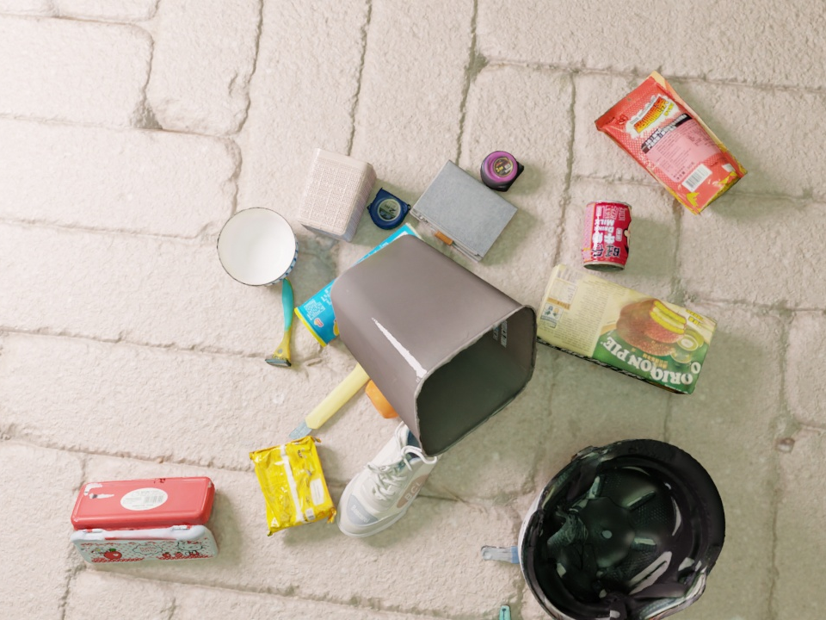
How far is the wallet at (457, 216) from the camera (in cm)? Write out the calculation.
Edges: (428, 186), (498, 237)
Real size ≈ 12.9 cm
Apparent size = √((498 − 428)² + (237 − 186)²) = 87 px
Focal length ≈ 790 px
Distance = focal length × real size ÷ apparent size = 790 × 12.9 ÷ 87 = 117.1 cm
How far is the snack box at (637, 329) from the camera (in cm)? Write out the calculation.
Edges: (542, 299), (705, 358)
Real size ≈ 24.8 cm
Apparent size = √((705 − 542)² + (358 − 299)²) = 173 px
Distance = focal length × real size ÷ apparent size = 790 × 24.8 ÷ 173 = 113.2 cm
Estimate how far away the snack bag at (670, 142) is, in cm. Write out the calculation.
Edges: (624, 97), (715, 199)
Real size ≈ 20.2 cm
Apparent size = √((715 − 624)² + (199 − 97)²) = 137 px
Distance = focal length × real size ÷ apparent size = 790 × 20.2 ÷ 137 = 116.5 cm
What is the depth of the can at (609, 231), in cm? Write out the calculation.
Edges: (606, 201), (606, 270)
Real size ≈ 10.0 cm
Apparent size = 270 − 201 = 69 px
Distance = focal length × real size ÷ apparent size = 790 × 10.0 ÷ 69 = 114.5 cm
